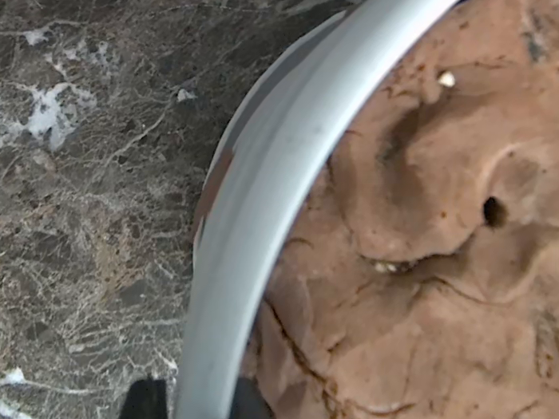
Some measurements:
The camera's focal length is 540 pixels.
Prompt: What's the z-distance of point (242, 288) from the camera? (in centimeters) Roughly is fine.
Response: 8cm

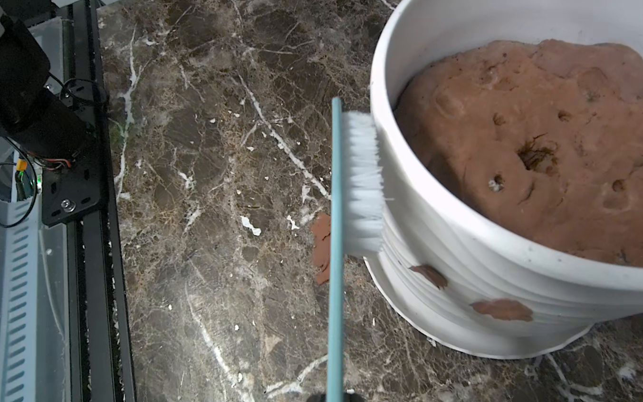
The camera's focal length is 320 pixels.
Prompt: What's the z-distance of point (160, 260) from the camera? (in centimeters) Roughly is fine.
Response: 33cm

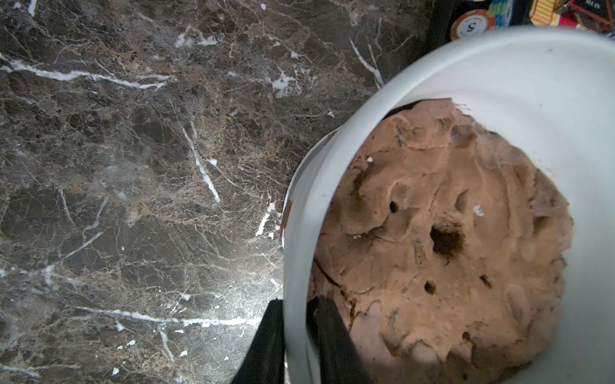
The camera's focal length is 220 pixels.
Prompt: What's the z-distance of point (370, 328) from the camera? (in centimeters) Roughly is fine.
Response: 11cm

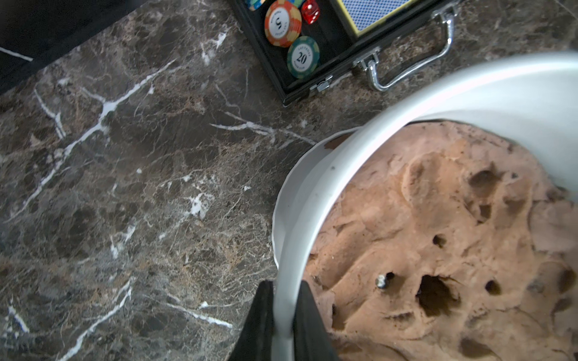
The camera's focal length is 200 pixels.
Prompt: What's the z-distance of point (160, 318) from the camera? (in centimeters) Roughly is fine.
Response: 25cm

